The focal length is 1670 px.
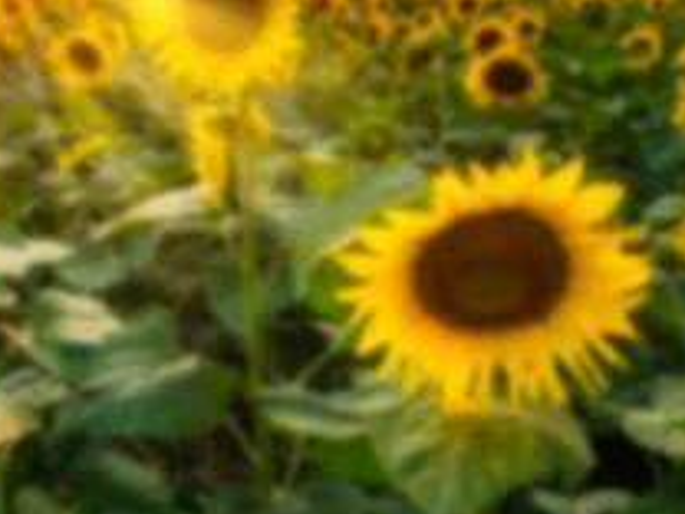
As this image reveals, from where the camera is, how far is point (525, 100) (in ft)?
16.1

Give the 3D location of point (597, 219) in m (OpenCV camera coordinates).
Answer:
(0.28, -0.04, 1.86)

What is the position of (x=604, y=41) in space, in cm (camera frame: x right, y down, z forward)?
(117, -97, 753)

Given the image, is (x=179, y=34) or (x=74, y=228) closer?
(x=179, y=34)

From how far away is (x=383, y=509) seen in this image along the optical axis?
2026mm

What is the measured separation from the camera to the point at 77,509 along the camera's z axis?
216 centimetres

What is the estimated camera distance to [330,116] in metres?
3.66

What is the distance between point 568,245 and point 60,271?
0.76 metres

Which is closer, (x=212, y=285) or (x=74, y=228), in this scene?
(x=212, y=285)

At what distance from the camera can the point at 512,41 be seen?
5657 millimetres

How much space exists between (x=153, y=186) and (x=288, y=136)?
51 centimetres

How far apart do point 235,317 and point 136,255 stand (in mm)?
187

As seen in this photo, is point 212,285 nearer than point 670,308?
No

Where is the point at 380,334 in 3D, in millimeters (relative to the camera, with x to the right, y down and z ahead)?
(43, 88, 1892)

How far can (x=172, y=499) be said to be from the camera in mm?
2318

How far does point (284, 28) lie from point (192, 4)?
15cm

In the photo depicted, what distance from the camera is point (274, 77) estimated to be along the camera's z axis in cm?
277

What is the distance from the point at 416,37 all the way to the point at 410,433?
456cm

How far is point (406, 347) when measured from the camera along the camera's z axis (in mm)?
1887

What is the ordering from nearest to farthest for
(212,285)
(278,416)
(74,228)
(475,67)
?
(278,416), (212,285), (74,228), (475,67)

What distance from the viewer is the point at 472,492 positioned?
63.0 inches

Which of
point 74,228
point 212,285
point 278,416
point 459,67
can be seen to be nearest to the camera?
point 278,416

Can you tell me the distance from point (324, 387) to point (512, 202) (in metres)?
1.55
